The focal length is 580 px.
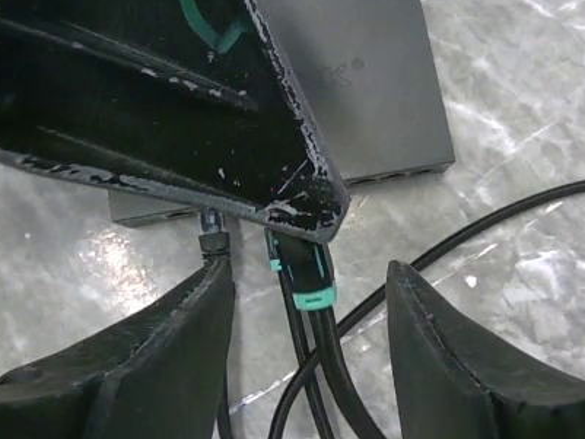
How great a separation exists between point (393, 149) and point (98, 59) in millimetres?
173

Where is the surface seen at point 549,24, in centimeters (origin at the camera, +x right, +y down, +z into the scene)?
(13.5, -10.3, 29.1)

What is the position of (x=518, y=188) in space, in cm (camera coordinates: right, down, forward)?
(11.3, -1.5, 28.1)

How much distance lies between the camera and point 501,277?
0.908ft

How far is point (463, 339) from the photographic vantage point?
0.091 meters

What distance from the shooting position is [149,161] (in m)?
0.123

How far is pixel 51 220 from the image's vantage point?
0.948ft

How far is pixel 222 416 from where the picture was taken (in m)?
0.269

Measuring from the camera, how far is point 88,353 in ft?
0.292

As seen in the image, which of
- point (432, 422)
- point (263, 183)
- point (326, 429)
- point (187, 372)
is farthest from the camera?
point (326, 429)

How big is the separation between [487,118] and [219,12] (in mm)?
208

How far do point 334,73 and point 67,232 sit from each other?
151 mm

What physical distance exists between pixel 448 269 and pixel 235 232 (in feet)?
0.347

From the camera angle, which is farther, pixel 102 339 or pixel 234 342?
pixel 234 342

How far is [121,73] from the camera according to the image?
0.373ft

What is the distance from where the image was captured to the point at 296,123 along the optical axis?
124 millimetres

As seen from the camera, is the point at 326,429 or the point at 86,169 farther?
the point at 326,429

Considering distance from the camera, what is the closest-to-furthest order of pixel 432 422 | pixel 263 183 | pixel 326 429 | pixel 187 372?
pixel 432 422
pixel 187 372
pixel 263 183
pixel 326 429

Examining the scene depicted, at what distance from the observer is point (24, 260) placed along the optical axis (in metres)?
0.287

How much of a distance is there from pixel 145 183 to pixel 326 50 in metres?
0.171

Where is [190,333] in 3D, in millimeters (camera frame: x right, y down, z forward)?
(-18, 21, 107)

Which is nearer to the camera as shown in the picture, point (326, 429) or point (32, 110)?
point (32, 110)

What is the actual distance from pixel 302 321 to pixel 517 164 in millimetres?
133
